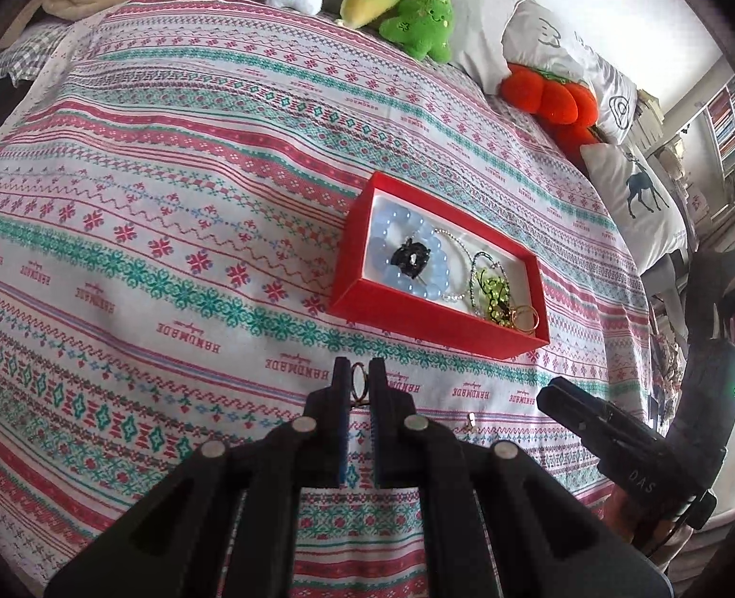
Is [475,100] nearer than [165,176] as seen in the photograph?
No

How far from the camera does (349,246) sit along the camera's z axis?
0.641 feet

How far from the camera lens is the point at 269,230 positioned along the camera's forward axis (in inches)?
7.55

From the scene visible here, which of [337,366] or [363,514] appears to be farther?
[363,514]

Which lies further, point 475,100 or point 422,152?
point 475,100

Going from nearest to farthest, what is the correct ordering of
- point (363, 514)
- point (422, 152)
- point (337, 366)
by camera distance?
point (337, 366) < point (363, 514) < point (422, 152)

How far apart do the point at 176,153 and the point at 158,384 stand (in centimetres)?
16.8

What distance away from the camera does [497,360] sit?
0.25 metres

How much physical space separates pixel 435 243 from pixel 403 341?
76 millimetres

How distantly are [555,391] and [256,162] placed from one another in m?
0.27

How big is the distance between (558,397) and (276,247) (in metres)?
0.21

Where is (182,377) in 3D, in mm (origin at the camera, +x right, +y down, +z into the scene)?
(-102, 44, 136)

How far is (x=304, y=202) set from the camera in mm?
224

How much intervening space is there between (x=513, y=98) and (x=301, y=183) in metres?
0.73

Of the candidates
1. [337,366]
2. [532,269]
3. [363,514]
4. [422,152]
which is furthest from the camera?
[422,152]

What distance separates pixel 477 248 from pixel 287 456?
0.720ft

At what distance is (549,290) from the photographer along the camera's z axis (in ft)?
1.08

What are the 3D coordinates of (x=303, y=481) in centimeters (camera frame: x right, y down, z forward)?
(-1.6, 4.8, 6.5)

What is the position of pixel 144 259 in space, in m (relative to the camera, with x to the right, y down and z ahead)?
(-0.134, -0.023, 0.139)

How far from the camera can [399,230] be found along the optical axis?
0.663 ft

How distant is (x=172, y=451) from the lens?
0.396ft

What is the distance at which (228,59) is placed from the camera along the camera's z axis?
0.24m

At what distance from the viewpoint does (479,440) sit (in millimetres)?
210
